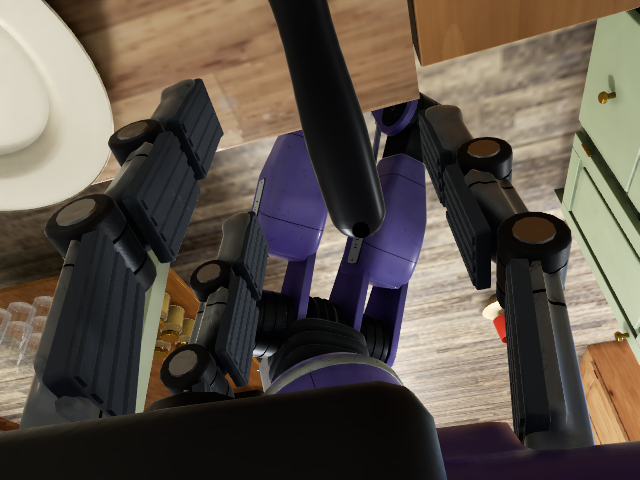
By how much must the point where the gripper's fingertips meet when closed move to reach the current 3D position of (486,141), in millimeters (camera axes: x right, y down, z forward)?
(43, -9, -23)

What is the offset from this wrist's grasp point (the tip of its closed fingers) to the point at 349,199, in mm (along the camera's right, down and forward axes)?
(12, -3, 86)

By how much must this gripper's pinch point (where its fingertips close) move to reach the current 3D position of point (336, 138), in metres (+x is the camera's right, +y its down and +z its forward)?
(0.005, -0.030, 0.066)

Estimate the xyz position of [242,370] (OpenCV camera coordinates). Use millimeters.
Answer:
(-23, 39, 141)

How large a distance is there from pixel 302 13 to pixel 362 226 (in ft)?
0.379

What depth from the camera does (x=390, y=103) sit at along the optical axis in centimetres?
30.8

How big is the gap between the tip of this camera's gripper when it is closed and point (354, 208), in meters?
0.090

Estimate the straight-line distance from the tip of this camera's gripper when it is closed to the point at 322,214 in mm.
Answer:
553

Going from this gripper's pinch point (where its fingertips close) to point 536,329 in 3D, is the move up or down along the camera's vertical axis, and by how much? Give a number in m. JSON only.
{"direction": "down", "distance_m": 0.034}

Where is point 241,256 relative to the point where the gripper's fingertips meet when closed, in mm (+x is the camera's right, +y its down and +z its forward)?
(-30, 24, 10)

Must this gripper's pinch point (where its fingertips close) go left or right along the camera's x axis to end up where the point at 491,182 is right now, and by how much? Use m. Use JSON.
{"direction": "right", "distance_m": 0.041}

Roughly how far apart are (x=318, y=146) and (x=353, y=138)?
0.056 ft

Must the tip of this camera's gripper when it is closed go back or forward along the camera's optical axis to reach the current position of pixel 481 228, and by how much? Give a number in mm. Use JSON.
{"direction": "back", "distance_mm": 46}

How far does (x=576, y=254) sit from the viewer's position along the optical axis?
6.717 feet

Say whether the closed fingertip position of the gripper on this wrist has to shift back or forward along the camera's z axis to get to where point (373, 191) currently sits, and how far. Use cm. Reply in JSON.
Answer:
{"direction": "forward", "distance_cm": 8.5}

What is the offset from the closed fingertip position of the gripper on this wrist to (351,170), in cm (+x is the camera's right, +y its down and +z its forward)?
(1.2, -1.6, 7.6)

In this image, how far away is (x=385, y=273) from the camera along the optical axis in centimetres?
76.6

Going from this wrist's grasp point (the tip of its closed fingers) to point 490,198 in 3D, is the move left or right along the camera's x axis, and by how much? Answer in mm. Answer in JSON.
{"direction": "right", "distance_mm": 39}

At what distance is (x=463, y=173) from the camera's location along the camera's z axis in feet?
0.425

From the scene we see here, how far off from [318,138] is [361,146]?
21 millimetres
